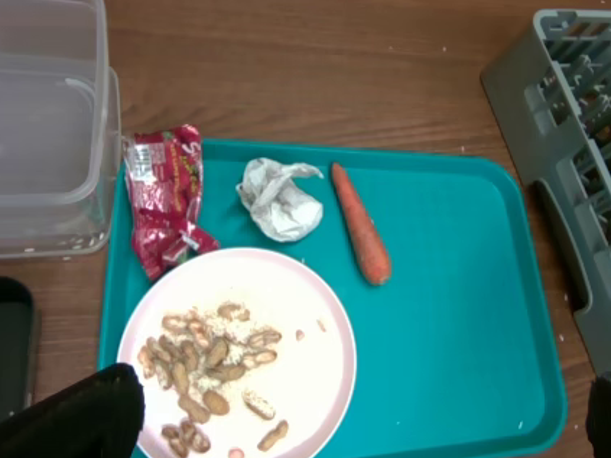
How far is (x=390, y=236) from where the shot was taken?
0.471 metres

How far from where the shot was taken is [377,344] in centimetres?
43.1

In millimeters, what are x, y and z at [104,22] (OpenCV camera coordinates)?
(-153, -159, 380)

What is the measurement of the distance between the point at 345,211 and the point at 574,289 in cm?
27.7

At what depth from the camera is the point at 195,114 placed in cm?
48.4

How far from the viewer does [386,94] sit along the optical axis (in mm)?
537

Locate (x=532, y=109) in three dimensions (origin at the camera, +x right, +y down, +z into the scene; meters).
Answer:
(0.256, -0.136, 0.500)

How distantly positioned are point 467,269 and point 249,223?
0.227m

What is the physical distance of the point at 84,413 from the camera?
3.22 inches

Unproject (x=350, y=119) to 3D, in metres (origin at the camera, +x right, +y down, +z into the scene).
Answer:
(0.050, -0.121, 0.516)

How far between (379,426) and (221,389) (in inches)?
5.49

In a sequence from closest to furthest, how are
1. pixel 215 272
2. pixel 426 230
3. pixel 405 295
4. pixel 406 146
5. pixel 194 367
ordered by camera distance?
pixel 194 367 < pixel 215 272 < pixel 405 295 < pixel 426 230 < pixel 406 146

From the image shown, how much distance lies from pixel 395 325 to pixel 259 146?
0.216 meters

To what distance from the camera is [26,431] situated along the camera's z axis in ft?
0.233

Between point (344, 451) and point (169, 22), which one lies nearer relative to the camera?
point (344, 451)

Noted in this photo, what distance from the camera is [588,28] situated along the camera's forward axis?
52.1 centimetres

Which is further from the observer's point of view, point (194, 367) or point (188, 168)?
point (188, 168)

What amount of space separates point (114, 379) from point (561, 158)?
0.502 meters

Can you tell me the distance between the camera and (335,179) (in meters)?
0.469

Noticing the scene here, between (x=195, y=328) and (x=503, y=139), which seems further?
(x=503, y=139)

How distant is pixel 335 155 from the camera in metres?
0.482

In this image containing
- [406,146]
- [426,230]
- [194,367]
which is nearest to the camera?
[194,367]

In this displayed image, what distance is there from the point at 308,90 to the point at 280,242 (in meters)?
0.182
